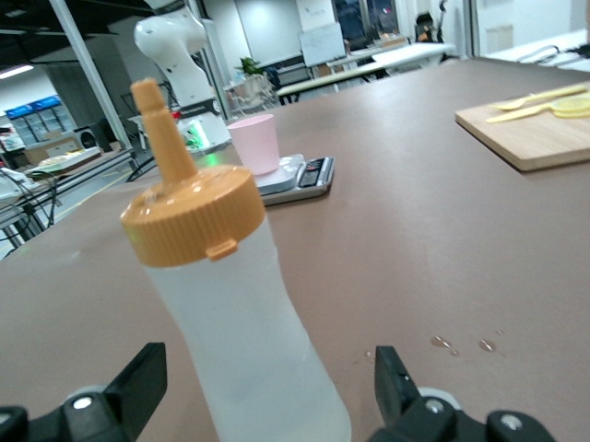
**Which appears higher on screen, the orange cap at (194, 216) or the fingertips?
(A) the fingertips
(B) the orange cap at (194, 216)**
(B) the orange cap at (194, 216)

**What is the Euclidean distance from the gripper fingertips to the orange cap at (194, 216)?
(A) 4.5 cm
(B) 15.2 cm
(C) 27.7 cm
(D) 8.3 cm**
(D) 8.3 cm

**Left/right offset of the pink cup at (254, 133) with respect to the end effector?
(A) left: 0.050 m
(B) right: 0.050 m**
(A) left: 0.050 m

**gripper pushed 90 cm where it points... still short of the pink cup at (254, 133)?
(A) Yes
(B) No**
(B) No

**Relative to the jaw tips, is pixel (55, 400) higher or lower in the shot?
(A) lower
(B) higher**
(A) lower

